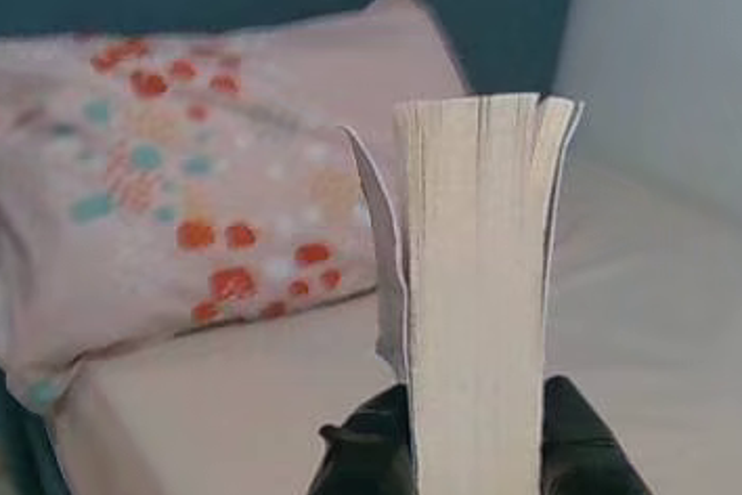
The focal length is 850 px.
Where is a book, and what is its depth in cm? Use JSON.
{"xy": [466, 231], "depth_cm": 9.7}
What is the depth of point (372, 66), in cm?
94.1
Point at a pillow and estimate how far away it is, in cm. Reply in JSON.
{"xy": [112, 189], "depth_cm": 76.1}
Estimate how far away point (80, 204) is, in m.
0.75
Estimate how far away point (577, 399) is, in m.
0.10
